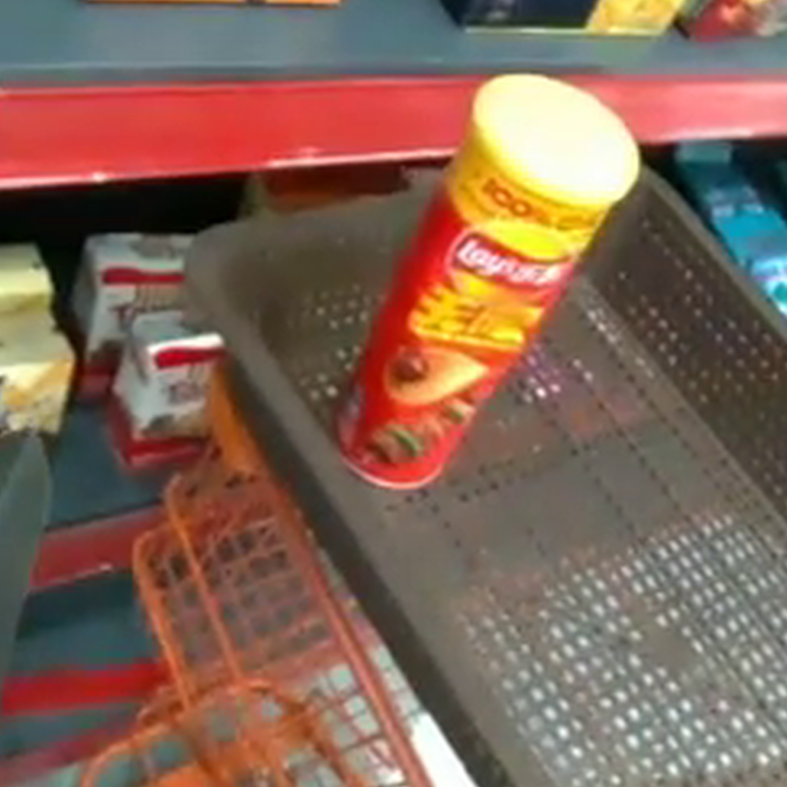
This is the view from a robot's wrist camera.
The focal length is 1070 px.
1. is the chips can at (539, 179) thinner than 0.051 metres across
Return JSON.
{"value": false}
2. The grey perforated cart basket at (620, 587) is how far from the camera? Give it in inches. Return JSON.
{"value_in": 23.1}
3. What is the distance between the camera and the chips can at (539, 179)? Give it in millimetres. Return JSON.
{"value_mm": 396}
